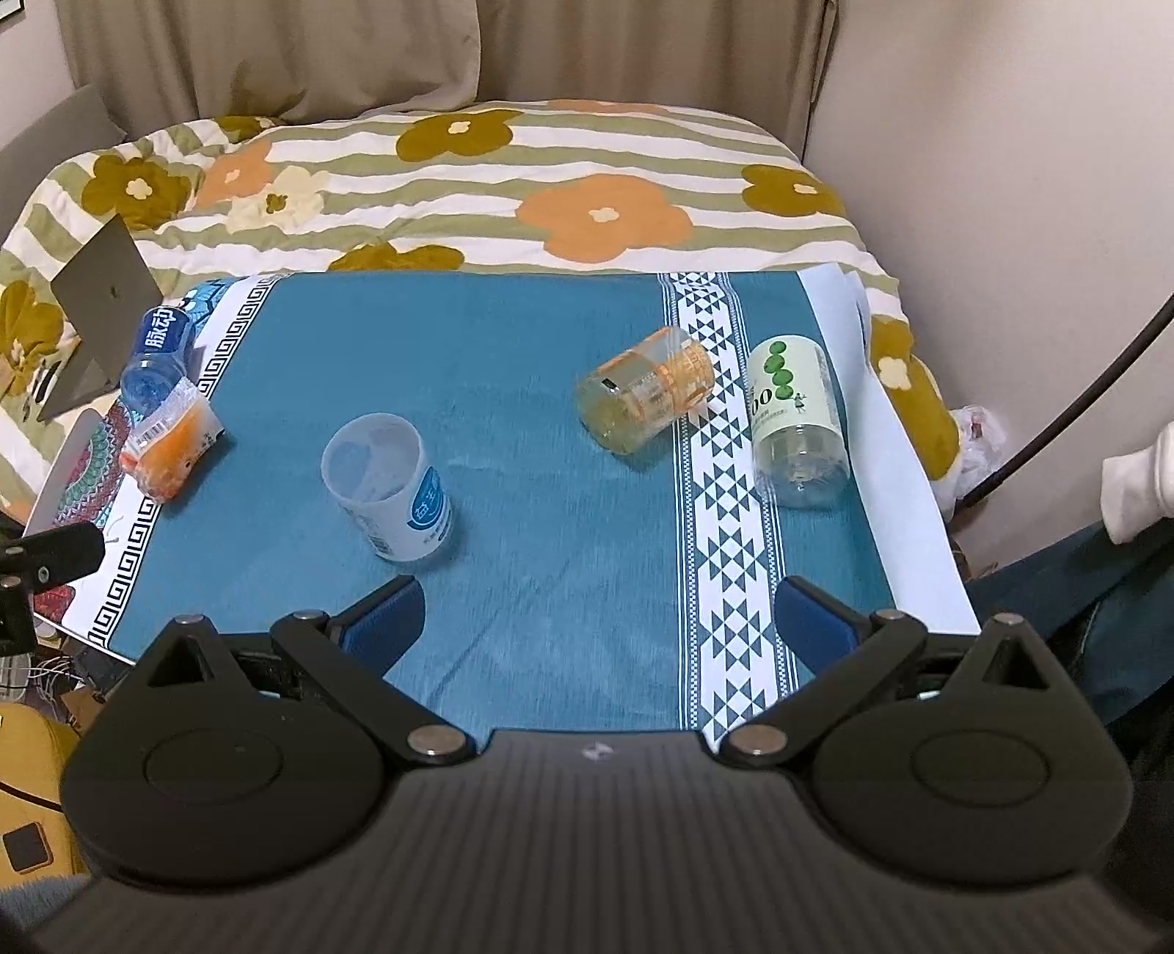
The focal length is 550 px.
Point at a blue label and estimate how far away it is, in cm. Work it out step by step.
Pixel: (430, 498)
Opposite edges: (417, 529), (438, 480)
Size in pixels = √((438 - 417)² + (529 - 480)²) = 53 px
True size ≈ 3.0 cm
Depth = focal length × true size / size in pixels = 550 × 3.0 / 53 = 31.1 cm
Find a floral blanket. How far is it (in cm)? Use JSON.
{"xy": [560, 183], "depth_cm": 90.5}
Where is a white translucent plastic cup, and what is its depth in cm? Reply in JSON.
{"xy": [376, 472], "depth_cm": 29.9}
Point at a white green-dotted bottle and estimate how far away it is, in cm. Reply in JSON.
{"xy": [800, 459], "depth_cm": 32.6}
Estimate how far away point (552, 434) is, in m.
0.38
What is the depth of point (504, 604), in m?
0.31
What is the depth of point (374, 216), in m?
0.87
